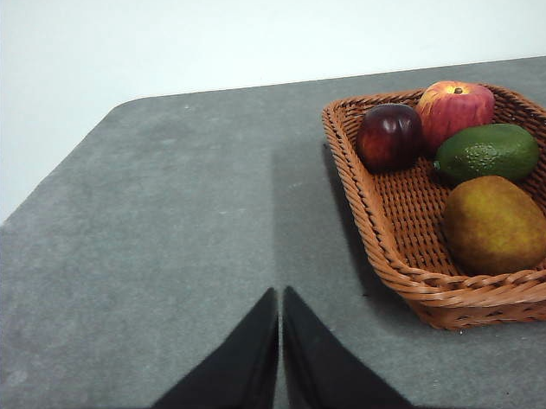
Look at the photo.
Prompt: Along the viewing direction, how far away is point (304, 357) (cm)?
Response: 8.2 cm.

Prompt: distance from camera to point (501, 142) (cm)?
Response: 31.6 cm.

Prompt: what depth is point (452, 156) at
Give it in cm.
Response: 32.8 cm.

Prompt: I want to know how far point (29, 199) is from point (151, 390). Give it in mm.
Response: 310 mm.

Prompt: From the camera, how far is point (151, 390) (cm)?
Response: 23.1 cm.

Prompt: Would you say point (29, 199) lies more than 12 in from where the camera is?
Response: Yep.

